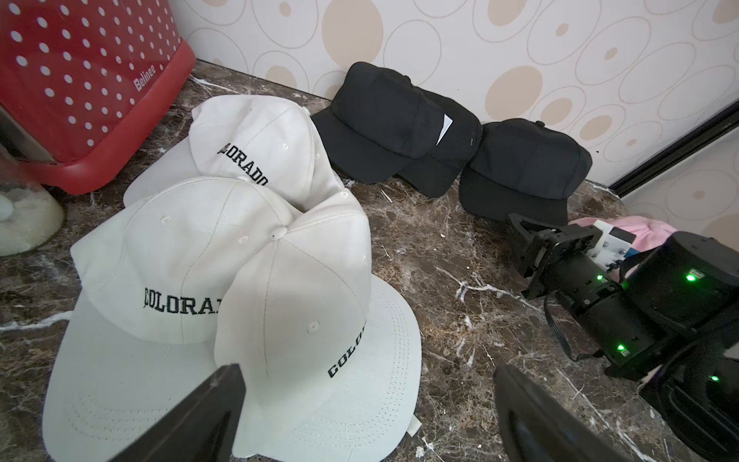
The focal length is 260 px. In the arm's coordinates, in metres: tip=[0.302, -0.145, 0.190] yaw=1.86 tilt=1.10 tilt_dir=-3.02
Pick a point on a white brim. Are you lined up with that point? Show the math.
White brim: at (121, 377)
Going straight down, the gripper lands at: (311, 402)
Offset right in the picture ≈ -0.147 m
Offset up in the picture ≈ 0.015 m
Picture right, in the arm's axes = (cos(yaw), sin(yaw)) = (cos(1.86), sin(1.86)) = (-0.285, 0.958)
Picture up, in the arm's axes = (-sin(yaw), cos(yaw)) = (-0.958, -0.285)
Move = offset right × picture right + offset up × picture up = -0.147 × (-0.285, 0.958) + 0.015 × (-0.958, -0.285) = (0.028, -0.145) m
Goal = tip + move = (0.302, -0.145) + (0.028, -0.145) = (0.330, -0.290) m
Distance to move = √(0.028² + (-0.145)²) = 0.148 m
Lined up (within 0.02 m)? 0.148 ≥ 0.02, so no
